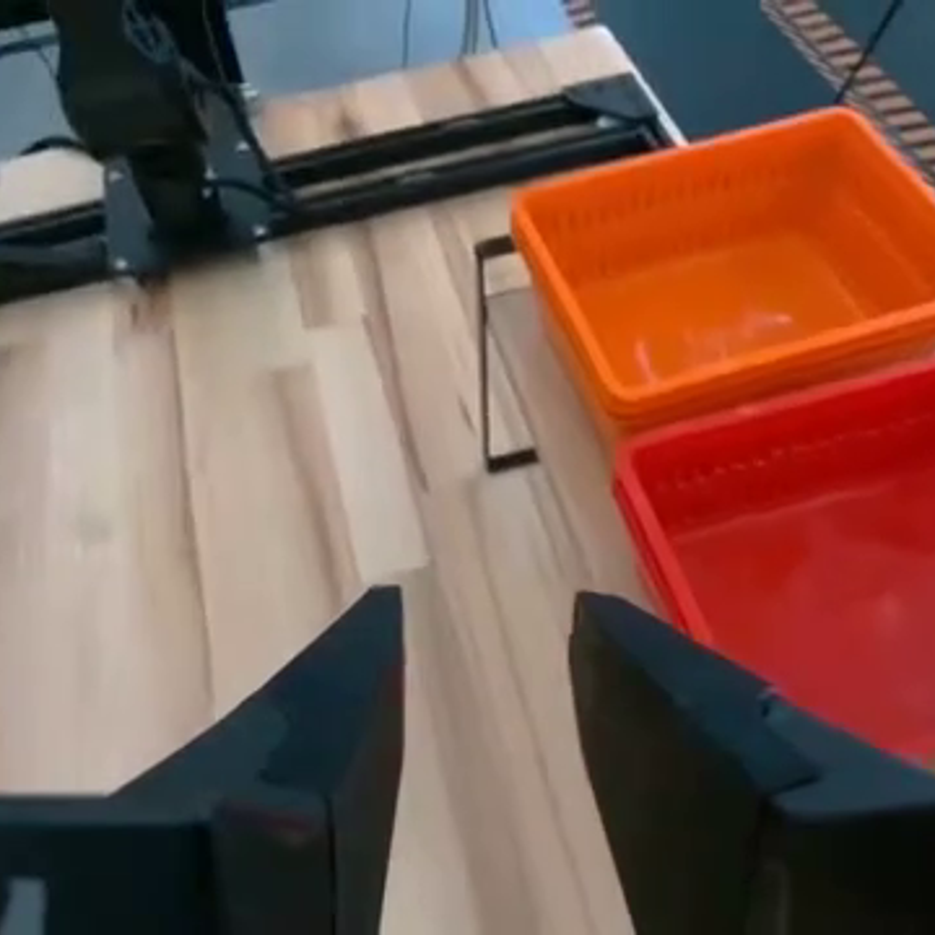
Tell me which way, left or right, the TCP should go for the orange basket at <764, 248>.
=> Right
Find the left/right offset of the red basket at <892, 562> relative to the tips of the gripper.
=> Right 6.8 inches
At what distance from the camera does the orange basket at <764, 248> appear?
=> ~16.2 inches
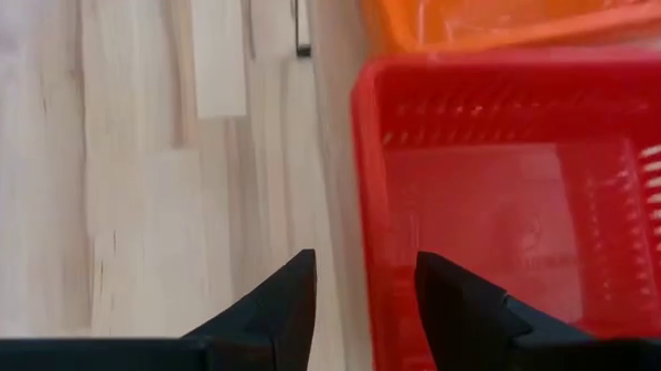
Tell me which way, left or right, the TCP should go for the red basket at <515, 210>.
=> Right
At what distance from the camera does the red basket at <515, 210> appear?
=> ~6.9 inches
